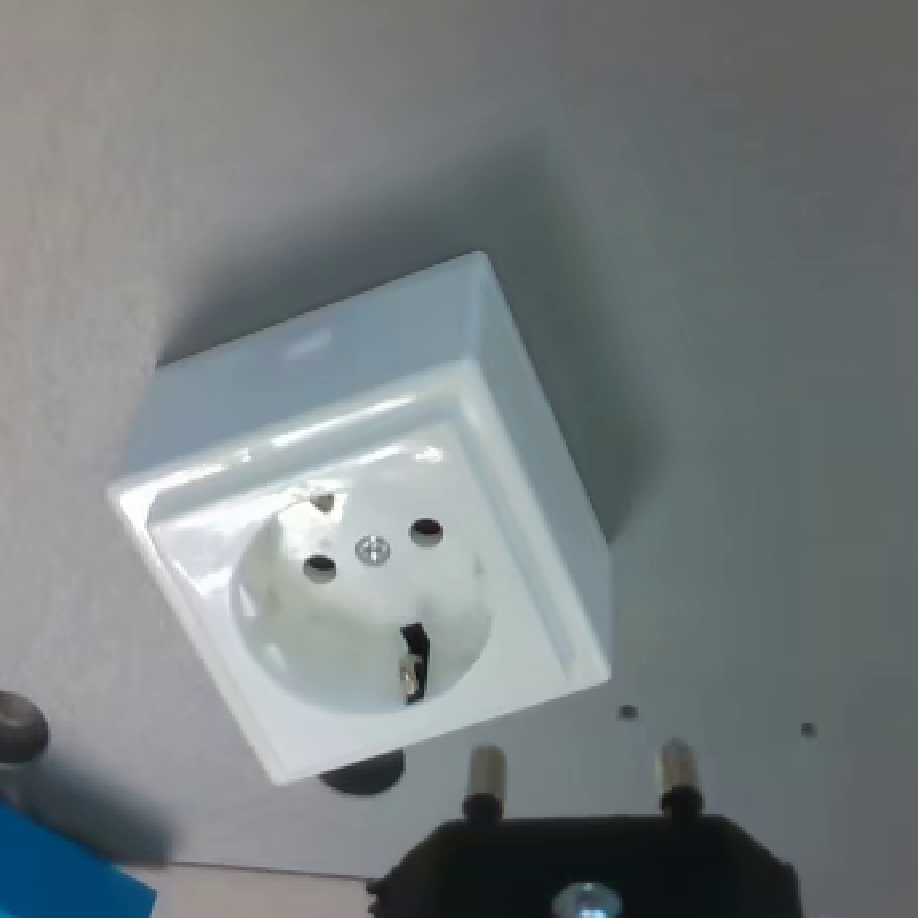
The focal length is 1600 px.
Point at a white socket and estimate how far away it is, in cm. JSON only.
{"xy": [345, 489], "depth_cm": 24.1}
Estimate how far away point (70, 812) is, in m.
0.333
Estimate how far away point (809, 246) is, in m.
0.274
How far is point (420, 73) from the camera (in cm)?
25.9
